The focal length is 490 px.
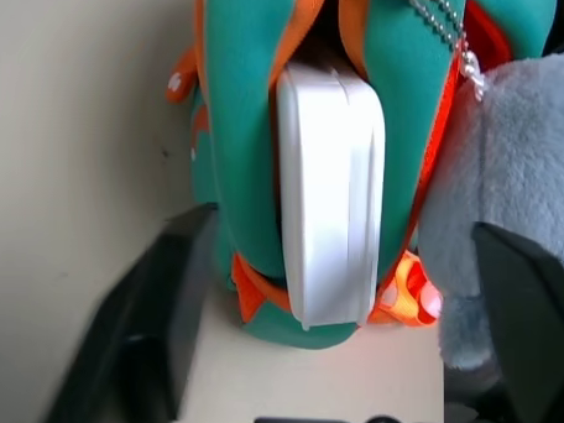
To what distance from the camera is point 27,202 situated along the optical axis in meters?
0.313

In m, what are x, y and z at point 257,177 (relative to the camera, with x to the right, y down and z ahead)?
(-0.008, -0.011, 0.161)

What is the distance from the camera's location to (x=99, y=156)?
0.336 meters

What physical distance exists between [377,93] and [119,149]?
24.0 cm

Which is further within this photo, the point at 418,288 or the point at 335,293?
the point at 418,288

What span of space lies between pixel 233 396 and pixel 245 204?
0.183m

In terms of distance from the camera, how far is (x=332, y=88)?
0.466ft

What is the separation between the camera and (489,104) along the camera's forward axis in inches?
6.06

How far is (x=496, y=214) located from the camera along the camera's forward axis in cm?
14.9

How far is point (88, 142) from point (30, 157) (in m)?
0.037

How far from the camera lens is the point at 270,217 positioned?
0.171 metres

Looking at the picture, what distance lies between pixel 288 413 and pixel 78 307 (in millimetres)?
146

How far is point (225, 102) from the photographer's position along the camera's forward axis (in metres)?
0.147

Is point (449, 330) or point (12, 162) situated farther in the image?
point (12, 162)

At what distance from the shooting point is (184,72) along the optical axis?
0.343m

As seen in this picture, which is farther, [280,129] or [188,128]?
[188,128]

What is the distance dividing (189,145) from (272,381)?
17.4cm

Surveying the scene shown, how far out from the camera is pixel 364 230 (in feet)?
0.523

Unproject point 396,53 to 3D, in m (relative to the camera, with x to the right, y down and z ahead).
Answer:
(0.033, -0.045, 0.138)

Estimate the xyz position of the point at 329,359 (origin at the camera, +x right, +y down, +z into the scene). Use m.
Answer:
(0.032, 0.100, 0.331)

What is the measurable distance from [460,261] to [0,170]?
286mm
